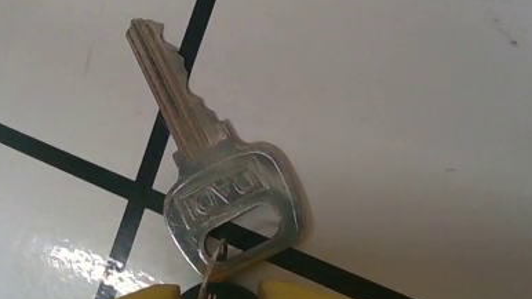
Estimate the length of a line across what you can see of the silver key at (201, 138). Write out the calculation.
True span ≈ 5.2 cm
Edges: (145, 19), (260, 260)
Span in the image = √((260 − 145)² + (260 − 19)²) = 267 px
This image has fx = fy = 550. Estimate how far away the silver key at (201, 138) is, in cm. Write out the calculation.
Depth = focal length × true span ÷ span in the image = 550 × 5.2 ÷ 267 = 10.7 cm
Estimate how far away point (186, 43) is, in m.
0.107
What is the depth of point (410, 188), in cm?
9.1
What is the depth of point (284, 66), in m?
0.100
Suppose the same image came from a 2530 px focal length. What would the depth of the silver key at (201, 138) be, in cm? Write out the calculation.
Depth = focal length × true span ÷ span in the image = 2530 × 5.2 ÷ 267 = 49.3 cm
